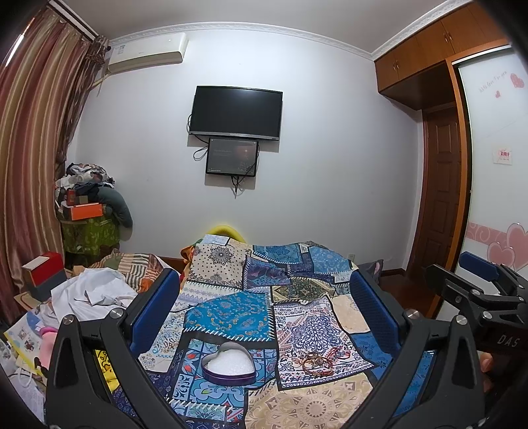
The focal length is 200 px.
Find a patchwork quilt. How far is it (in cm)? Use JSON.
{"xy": [231, 310], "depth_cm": 49.9}
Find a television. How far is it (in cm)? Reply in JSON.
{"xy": [236, 113], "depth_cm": 149.5}
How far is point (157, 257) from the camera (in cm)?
103.2
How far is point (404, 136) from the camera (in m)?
1.783
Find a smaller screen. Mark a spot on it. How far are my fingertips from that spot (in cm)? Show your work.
Where the fingertips would meet: at (264, 265), depth: about 13.1 cm
Smaller screen: at (232, 156), depth: about 154.3 cm
Forward = object depth - fingertip depth = 154.3 - 13.1 = 141.2 cm
Right of the fingertips: about -25.5 cm
Down from the fingertips: about -48.0 cm
Straight-line distance = sqrt(forward^2 + right^2 + down^2) = sqrt(141.2^2 + (-25.5)^2 + (-48.0)^2) = 151.3 cm
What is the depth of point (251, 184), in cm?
167.3
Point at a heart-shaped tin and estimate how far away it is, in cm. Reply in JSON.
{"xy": [228, 364], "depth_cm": 29.8}
